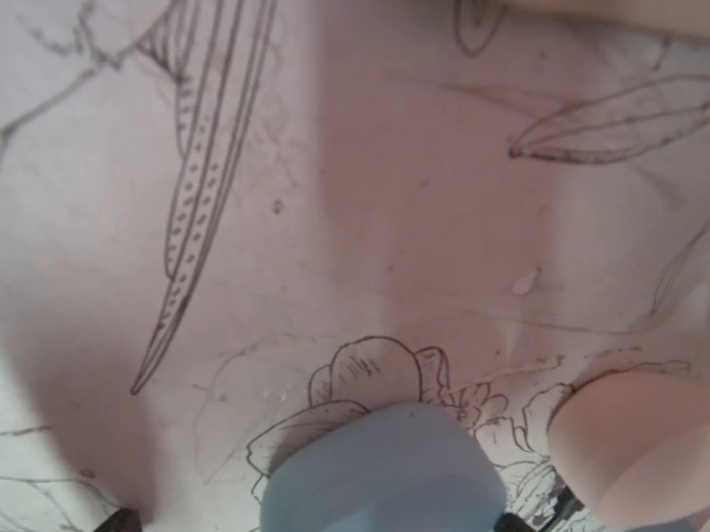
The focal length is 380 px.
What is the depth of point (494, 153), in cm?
7.2
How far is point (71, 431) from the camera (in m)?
0.081
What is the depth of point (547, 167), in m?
0.076
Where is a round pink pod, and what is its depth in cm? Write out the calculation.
Location: (655, 445)
Edge pixels: (601, 520), (695, 383)
Size in pixels = √((695 - 601)² + (520 - 383)²) = 166 px
True size ≈ 4.4 cm
Depth = focal length · true size / size in pixels = 380 · 4.4 / 166 = 10.1 cm
